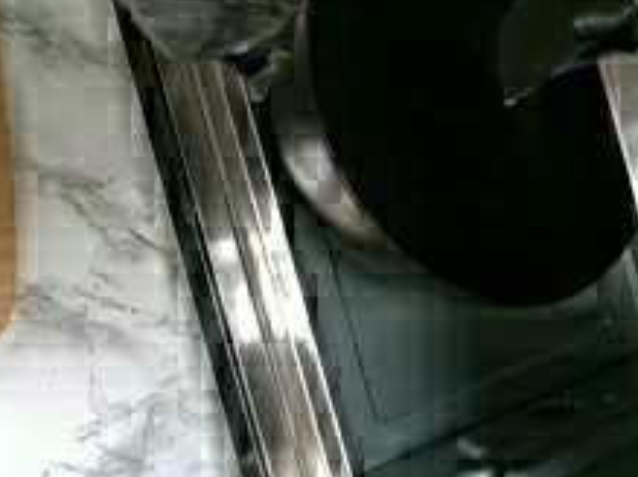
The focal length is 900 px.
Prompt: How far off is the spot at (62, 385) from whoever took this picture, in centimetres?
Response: It's 32.7 centimetres away.

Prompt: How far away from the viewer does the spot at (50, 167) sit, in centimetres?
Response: 33.6 centimetres.

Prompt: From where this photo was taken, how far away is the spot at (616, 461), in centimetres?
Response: Around 31.5 centimetres.

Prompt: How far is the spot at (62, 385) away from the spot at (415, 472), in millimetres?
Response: Around 136 millimetres.

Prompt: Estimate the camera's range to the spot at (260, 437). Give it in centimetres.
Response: Its depth is about 32.4 centimetres.

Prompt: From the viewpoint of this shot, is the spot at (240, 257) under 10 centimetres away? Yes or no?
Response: no

